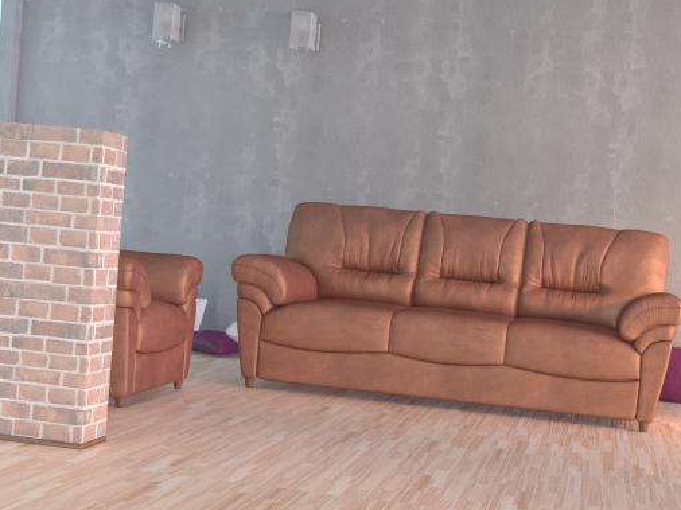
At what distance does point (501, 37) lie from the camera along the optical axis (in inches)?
289

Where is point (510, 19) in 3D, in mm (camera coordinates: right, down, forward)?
(1041, -1434, 7328)

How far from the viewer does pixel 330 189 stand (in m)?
7.57

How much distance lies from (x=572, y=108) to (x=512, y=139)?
0.41 metres

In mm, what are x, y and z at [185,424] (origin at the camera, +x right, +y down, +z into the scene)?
(-603, 661, 4661)

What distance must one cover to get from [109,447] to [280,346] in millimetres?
1840

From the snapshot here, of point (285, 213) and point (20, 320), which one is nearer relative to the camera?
point (20, 320)

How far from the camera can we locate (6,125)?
13.3 feet

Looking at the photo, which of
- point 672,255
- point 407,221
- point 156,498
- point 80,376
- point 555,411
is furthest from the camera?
point 672,255

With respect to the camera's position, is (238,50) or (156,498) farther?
(238,50)

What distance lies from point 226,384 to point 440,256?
1.34 m

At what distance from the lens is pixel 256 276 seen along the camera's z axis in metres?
5.85

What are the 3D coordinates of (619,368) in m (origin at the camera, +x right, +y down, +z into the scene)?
(1.30, 0.52, 5.46)

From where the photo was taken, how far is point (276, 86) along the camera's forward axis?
7.64 meters

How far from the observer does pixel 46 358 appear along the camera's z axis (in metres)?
4.03

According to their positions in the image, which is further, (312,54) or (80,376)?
(312,54)

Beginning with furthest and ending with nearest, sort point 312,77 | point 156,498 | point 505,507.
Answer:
point 312,77 > point 505,507 > point 156,498

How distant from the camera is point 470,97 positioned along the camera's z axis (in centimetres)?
738

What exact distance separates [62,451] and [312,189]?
3.87 metres

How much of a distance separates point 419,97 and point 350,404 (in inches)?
99.8

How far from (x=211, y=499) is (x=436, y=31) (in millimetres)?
4615

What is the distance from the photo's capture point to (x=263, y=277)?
5.84m

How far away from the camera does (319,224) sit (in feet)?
21.5
